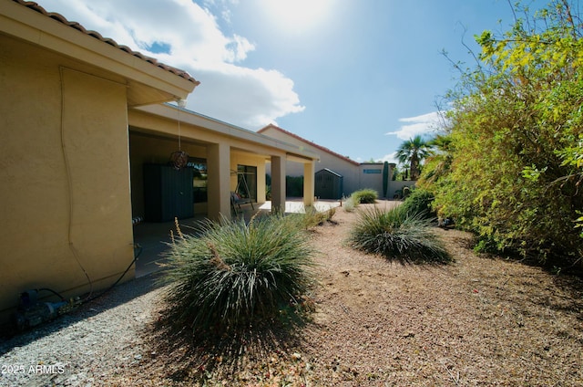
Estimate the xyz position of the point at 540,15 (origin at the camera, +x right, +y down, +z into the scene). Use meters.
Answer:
(3.82, -2.72, 3.57)

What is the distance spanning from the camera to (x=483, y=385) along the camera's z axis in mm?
1931

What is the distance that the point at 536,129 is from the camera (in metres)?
3.79

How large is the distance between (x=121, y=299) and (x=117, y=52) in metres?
3.45

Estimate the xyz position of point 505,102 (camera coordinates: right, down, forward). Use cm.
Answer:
(377, -160, 411)

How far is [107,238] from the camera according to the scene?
375 cm

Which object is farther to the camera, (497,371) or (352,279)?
(352,279)

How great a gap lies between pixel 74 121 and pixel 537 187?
7.15 m

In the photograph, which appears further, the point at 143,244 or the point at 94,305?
the point at 143,244

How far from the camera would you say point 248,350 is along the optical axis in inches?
88.6

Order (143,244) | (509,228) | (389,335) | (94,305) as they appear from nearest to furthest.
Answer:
(389,335)
(94,305)
(509,228)
(143,244)

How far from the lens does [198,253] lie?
122 inches

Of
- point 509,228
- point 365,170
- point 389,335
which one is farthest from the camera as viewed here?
point 365,170

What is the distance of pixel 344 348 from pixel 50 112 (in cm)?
460

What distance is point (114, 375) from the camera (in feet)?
6.43

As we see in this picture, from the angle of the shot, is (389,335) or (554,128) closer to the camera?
(389,335)

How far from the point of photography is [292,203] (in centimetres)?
1603

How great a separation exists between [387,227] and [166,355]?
5.24m

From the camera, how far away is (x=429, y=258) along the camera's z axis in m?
5.06

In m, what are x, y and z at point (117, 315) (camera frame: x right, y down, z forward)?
(-2.18, 1.52, 2.92)

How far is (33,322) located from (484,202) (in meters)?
7.45

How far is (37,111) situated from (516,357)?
238 inches

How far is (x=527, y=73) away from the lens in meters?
3.82
